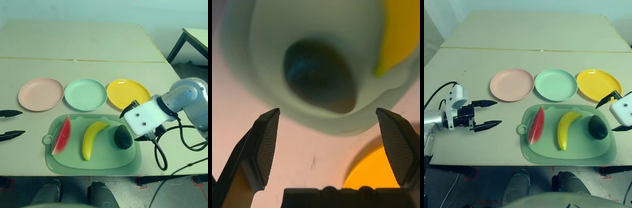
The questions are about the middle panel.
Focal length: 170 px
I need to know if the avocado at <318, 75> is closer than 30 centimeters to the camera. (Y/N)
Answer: Y
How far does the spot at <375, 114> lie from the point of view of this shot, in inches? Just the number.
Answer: 9.3
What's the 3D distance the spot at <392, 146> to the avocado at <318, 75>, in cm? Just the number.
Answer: 13.0
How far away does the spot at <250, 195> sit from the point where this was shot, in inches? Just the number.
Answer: 3.4
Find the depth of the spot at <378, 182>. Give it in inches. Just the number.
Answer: 10.8
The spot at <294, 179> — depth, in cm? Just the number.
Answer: 27.5
